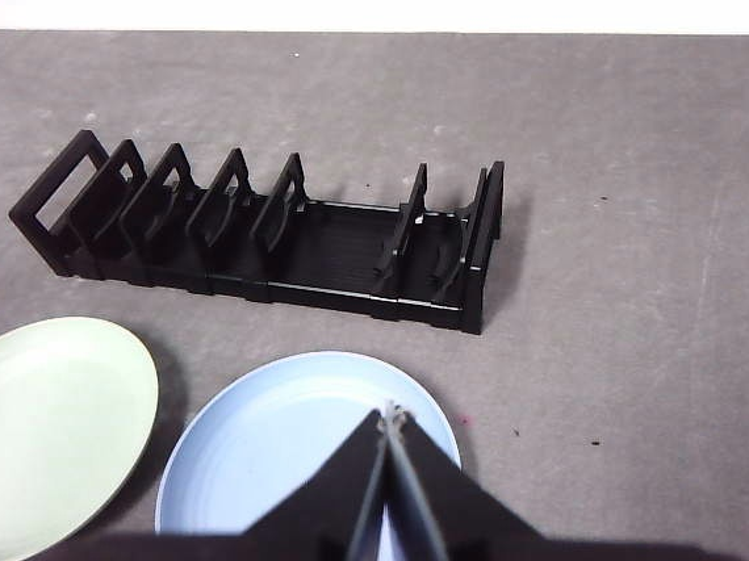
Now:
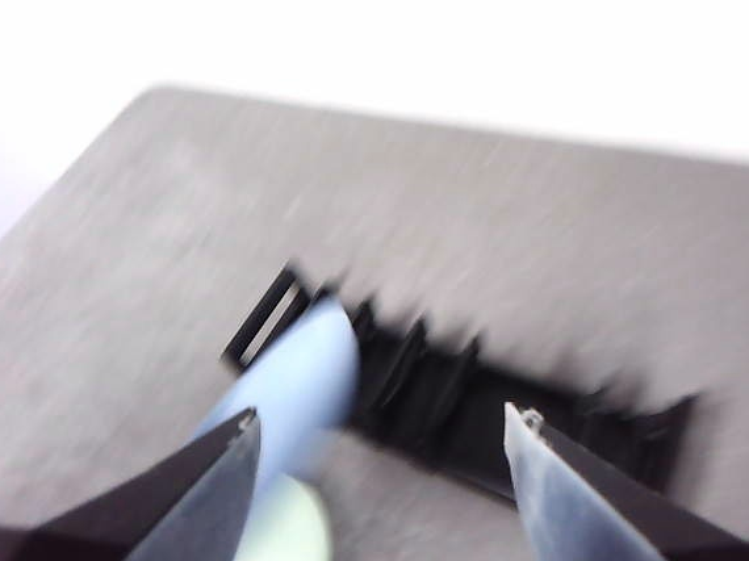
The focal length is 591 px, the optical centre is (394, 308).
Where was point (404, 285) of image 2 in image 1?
[222, 158]
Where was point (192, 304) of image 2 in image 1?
out of view
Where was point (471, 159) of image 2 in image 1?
[279, 54]
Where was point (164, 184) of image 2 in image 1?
out of view
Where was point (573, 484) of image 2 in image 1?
on the gripper
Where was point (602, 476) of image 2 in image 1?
on the gripper
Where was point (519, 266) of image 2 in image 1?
[337, 127]
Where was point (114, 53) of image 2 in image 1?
out of view
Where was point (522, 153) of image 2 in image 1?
[328, 44]
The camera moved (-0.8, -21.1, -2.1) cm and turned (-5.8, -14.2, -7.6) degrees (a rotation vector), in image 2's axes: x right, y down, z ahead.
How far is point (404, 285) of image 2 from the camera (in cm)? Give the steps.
In image 1: (222, 158)
Lens distortion: small
With the camera's turn undone = (222, 158) rotated by (5.8, 14.2, 7.6) degrees = (395, 87)
Shift in y = 87 - 285 = -198 px
Pixels from centre = 87 - 308 = -221 px
Depth = (focal length * move down - pixels from centre * move ahead) / shift = (591 * (-21.1) - (-221) * (-2.1)) / (-198) = (-12470.1 - 464.1) / (-198) = -12934.2 / (-198) = 65.3 cm
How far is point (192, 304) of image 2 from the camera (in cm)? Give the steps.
In image 1: out of view, so can't triangulate
Estimated depth: about 71.0 cm
